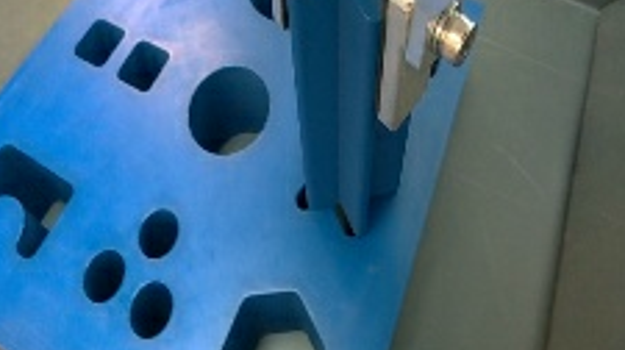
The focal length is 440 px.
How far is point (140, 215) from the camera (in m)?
0.200
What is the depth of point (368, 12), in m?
0.110
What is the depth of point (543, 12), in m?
0.311
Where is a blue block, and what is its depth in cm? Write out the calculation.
Position in the image: (143, 229)
Edge pixels: (23, 68), (393, 330)
Size in the image = √((393 − 23)² + (330 − 68)²) = 453 px
Physical size ≈ 22.1 cm
Depth = focal length × physical size / size in the image = 440 × 22.1 / 453 = 21.5 cm
